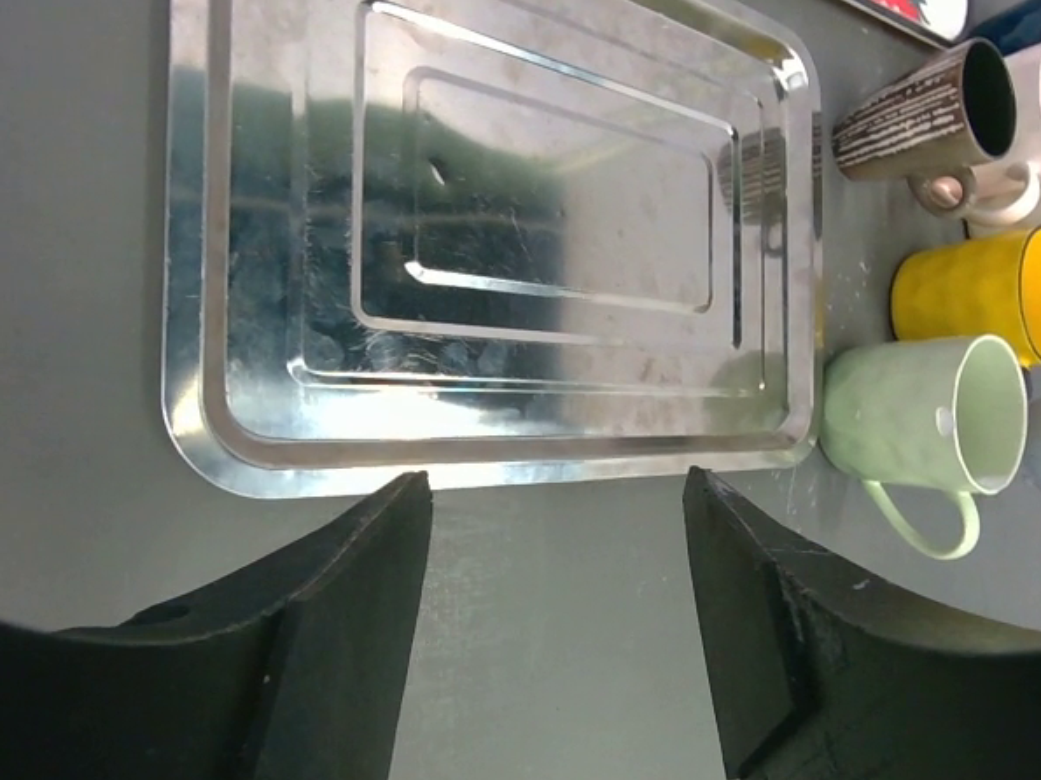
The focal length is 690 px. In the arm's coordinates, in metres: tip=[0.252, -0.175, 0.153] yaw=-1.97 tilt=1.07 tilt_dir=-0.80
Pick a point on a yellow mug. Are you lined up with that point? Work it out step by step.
Yellow mug: pixel (1010, 285)
Where the gripper would land if lowered straight down: (357, 472)
Gap right in the image ≈ 0.366 m
Gap up in the image ≈ 0.103 m
Image right, in the arm's axes = (cos(yaw), sin(yaw)) = (cos(-1.97), sin(-1.97)) = (-0.389, -0.921)
Image up, in the arm's axes = (-sin(yaw), cos(yaw)) = (0.921, -0.389)
Move = gap right · image right + gap up · image up = 0.366 · (-0.389, -0.921) + 0.103 · (0.921, -0.389) = (-0.048, -0.377) m
Goal = tip + move = (0.252, -0.175) + (-0.048, -0.377) = (0.204, -0.552) m
Length of the move = √((-0.048)² + (-0.377)²) = 0.380 m
Lined up (within 0.02 m)? 0.380 ≥ 0.02, so no
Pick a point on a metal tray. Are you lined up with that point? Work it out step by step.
Metal tray: pixel (497, 224)
Where the gripper would land if lowered straight down: (357, 472)
Gap right in the image ≈ 0.062 m
Gap up in the image ≈ 0.106 m
Image right, in the arm's axes = (cos(yaw), sin(yaw)) = (cos(-1.97), sin(-1.97)) = (-0.389, -0.921)
Image up, in the arm's axes = (-sin(yaw), cos(yaw)) = (0.921, -0.389)
Move = gap right · image right + gap up · image up = 0.062 · (-0.389, -0.921) + 0.106 · (0.921, -0.389) = (0.074, -0.098) m
Goal = tip + move = (0.252, -0.175) + (0.074, -0.098) = (0.326, -0.273) m
Length of the move = √(0.074² + (-0.098)²) = 0.123 m
Lined up (within 0.02 m)? 0.123 ≥ 0.02, so no
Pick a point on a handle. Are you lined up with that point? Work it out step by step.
Handle: pixel (924, 546)
Where the gripper would land if lowered straight down: (357, 472)
Gap right in the image ≈ 0.371 m
Gap up in the image ≈ -0.058 m
Image right, in the arm's axes = (cos(yaw), sin(yaw)) = (cos(-1.97), sin(-1.97)) = (-0.389, -0.921)
Image up, in the arm's axes = (-sin(yaw), cos(yaw)) = (0.921, -0.389)
Move = gap right · image right + gap up · image up = 0.371 · (-0.389, -0.921) + (-0.058) · (0.921, -0.389) = (-0.198, -0.319) m
Goal = tip + move = (0.252, -0.175) + (-0.198, -0.319) = (0.054, -0.494) m
Length of the move = √((-0.198)² + (-0.319)²) = 0.375 m
Lined up (within 0.02 m)? 0.375 ≥ 0.02, so no
